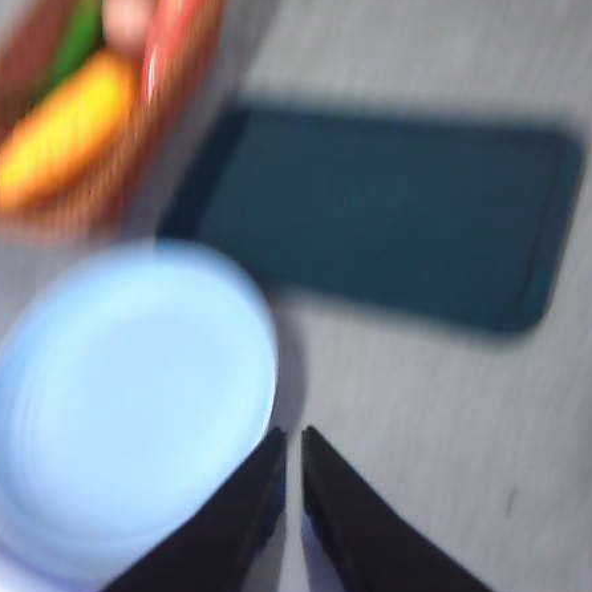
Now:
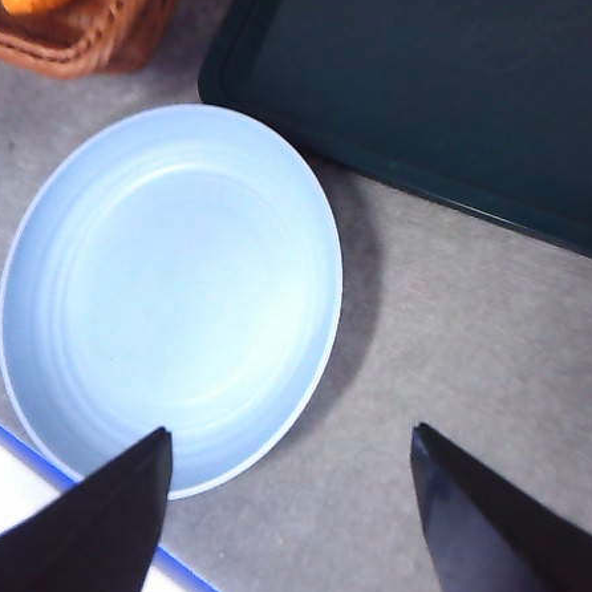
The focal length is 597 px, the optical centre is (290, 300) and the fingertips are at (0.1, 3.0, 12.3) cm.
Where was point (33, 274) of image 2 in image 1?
[9, 393]
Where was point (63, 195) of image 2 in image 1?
[36, 328]
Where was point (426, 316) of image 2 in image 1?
[342, 393]
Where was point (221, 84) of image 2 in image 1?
[173, 234]
